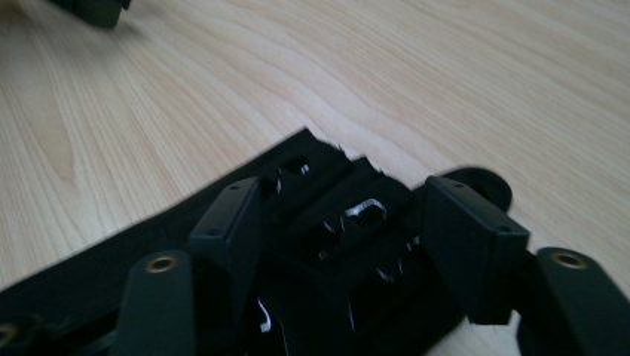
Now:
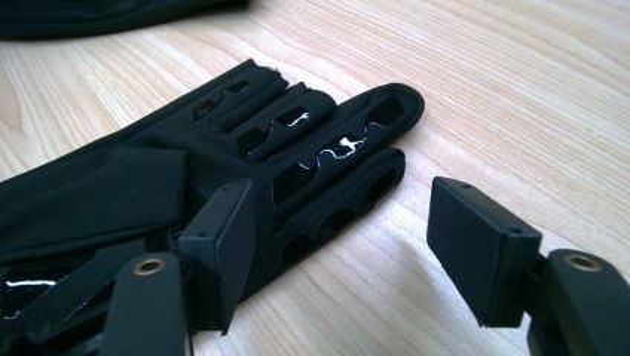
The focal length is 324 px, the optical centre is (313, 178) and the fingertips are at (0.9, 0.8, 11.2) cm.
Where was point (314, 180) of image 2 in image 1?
[397, 296]
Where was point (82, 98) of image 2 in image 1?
[138, 149]
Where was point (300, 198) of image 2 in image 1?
[381, 318]
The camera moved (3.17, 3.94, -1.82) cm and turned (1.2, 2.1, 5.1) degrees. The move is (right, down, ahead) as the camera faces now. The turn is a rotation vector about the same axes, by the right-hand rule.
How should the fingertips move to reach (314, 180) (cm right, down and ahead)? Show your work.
Match in image 1: (397, 296)
Lens distortion: small
Without the rotation = (397, 296) rotated by (-1.2, -2.1, -5.1) degrees = (395, 295)
Shift in y = 295 − 180 = 115 px
Pixels from centre = 295 − 178 = 117 px
Depth = (focal length × move down − pixels from centre × move ahead) ÷ shift = (324 × 3.94 − 117 × (-1.82)) ÷ 115 = (1276.56 − (-212.94)) ÷ 115 = 1489.5 ÷ 115 = 13.0 cm
Right of the camera = (x − centre x) × depth ÷ focal length = (314 − 313) × 13.0 ÷ 324 = 0.0 cm
Down from the camera = (y − centre y) × depth ÷ focal length = (180 − 178) × 13.0 ÷ 324 = 0.1 cm
Offset = (right, down, depth) − fingertips = (0.0, 0.1, 13.0) − (0.9, 0.8, 11.2) = (-0.9, -0.7, 1.8) cm
Between the fingers? no
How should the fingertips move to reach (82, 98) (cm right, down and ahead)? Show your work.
Match in image 1: (138, 149)
Lens distortion: small
Without the rotation = (138, 149) rotated by (-1.2, -2.1, -5.1) degrees = (121, 172)
Shift in y = 172 − 98 = 74 px
Pixels from centre = 172 − 178 = -6 px
Depth = (focal length × move down − pixels from centre × move ahead) ÷ shift = (324 × 3.94 − (-6) × (-1.82)) ÷ 74 = (1276.56 − 10.92) ÷ 74 = 1265.64 ÷ 74 = 17.1 cm
Right of the camera = (x − centre x) × depth ÷ focal length = (82 − 313) × 17.1 ÷ 324 = -12.2 cm
Down from the camera = (y − centre y) × depth ÷ focal length = (98 − 178) × 17.1 ÷ 324 = -4.2 cm
Offset = (right, down, depth) − fingertips = (-12.2, -4.2, 17.1) − (0.9, 0.8, 11.2) = (-13.1, -5.0, 5.9) cm
Between the fingers? no
